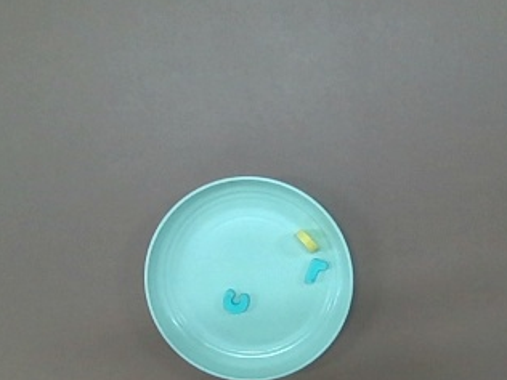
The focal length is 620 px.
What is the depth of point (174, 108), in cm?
58.5
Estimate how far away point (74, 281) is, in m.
0.617
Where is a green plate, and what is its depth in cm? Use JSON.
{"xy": [249, 303], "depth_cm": 61.3}
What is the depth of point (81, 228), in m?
0.607
